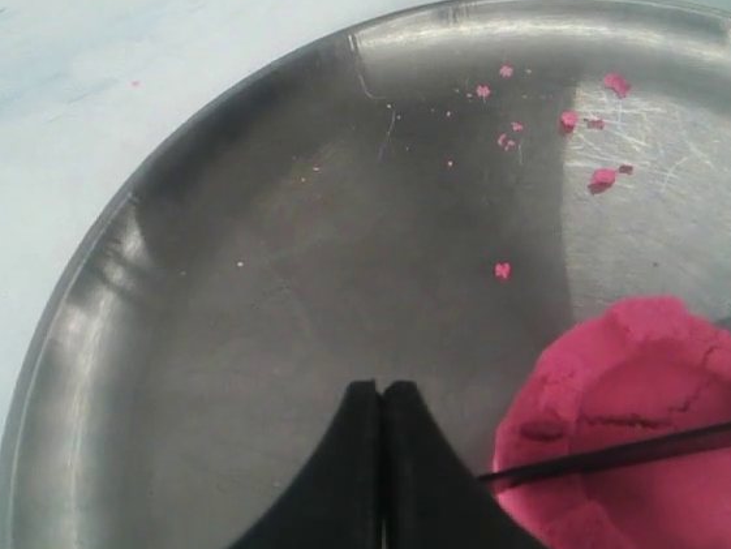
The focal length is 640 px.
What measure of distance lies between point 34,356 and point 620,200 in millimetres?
160

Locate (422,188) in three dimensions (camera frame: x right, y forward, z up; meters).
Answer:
(0.016, 0.181, 0.024)

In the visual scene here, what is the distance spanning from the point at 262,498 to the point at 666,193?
0.424ft

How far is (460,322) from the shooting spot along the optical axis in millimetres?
158

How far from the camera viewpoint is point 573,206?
174 millimetres

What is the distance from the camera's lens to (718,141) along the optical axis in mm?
180

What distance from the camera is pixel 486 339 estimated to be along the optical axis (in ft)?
0.510

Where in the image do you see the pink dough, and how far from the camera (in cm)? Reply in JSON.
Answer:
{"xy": [636, 373], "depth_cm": 14.3}

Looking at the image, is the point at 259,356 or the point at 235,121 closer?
the point at 259,356

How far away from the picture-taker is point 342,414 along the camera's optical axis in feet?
0.336

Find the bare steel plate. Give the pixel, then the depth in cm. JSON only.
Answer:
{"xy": [258, 301], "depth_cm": 16.7}

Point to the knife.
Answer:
(636, 447)

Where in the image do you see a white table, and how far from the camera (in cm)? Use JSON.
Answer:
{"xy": [63, 106], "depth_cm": 21.7}

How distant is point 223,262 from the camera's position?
0.573 feet

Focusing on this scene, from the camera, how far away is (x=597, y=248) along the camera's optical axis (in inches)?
6.56

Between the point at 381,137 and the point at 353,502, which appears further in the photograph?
the point at 381,137

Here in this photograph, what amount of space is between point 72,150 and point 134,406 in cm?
9.4

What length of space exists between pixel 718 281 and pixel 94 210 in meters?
0.173

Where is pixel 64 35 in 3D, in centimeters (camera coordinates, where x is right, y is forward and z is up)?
(-11.0, 23.6, 8.7)

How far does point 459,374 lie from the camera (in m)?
0.152

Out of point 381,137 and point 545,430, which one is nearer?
point 545,430
